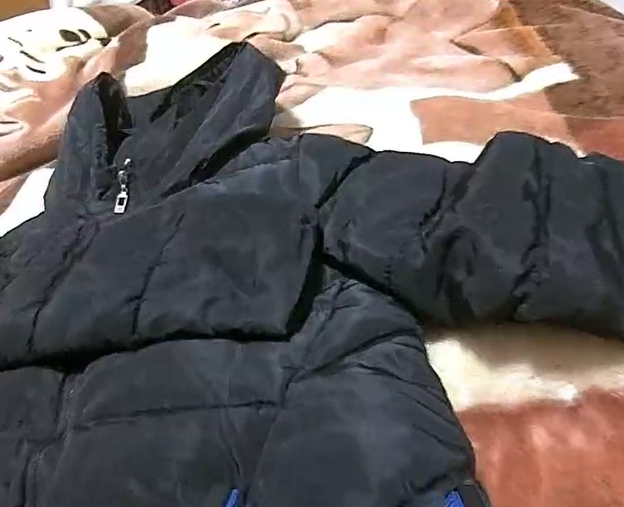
Range to the spot at pixel x=205, y=258 in centimeters? Answer: The spot at pixel x=205, y=258 has a depth from the camera of 34.2 centimetres.
Range to the spot at pixel x=289, y=295 in centimeters? Answer: The spot at pixel x=289, y=295 has a depth from the camera of 32.1 centimetres.
Range to the spot at pixel x=563, y=362 in centimeters? Answer: The spot at pixel x=563, y=362 has a depth from the camera of 27.0 centimetres.
Range to the spot at pixel x=537, y=290 in centimeters? Answer: The spot at pixel x=537, y=290 has a depth from the camera of 26.2 centimetres.
Range to the spot at pixel x=231, y=87 in centimeters? Answer: The spot at pixel x=231, y=87 has a depth from the camera of 48.8 centimetres.
Range to the spot at pixel x=299, y=297 in centimeters? Answer: The spot at pixel x=299, y=297 has a depth from the camera of 32.1 centimetres.
Need depth of the spot at pixel x=290, y=324 from the camera. Answer in centimeters. Answer: The spot at pixel x=290, y=324 has a depth from the camera of 30.7 centimetres.
